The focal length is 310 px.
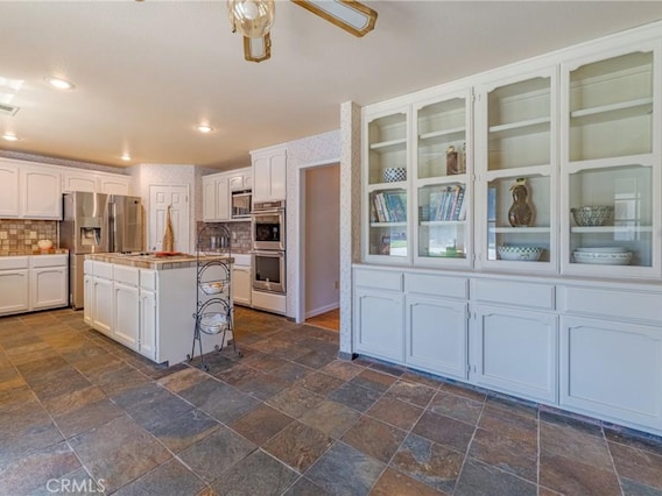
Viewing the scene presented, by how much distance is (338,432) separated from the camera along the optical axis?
6.05 ft

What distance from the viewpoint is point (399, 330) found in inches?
106

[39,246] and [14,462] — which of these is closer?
[14,462]

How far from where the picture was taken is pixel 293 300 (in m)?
4.14

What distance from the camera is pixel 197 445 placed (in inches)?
67.2

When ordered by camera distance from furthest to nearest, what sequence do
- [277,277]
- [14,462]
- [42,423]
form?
[277,277] > [42,423] > [14,462]

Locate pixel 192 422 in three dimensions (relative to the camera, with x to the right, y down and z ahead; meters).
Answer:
(-0.86, 1.09, 1.92)

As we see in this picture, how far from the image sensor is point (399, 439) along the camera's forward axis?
5.89 feet

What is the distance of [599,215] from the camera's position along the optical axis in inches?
83.0

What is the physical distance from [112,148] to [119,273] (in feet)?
7.59

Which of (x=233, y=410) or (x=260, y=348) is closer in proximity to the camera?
(x=233, y=410)

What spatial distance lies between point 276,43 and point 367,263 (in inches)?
74.2

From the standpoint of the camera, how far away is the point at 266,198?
433 cm

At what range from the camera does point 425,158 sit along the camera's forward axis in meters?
2.79

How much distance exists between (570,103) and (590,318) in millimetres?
1419

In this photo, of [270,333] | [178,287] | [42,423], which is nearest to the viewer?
[42,423]

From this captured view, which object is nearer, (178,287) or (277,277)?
(178,287)

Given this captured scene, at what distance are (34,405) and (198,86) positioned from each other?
2.60 meters

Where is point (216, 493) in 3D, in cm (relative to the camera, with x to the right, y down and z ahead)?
(-52, 111, 140)

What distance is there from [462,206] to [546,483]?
1.80 m

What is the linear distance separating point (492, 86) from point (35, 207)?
5.97 m

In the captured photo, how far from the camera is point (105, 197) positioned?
483cm

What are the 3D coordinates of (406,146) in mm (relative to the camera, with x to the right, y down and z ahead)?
(684, -933, 2874)
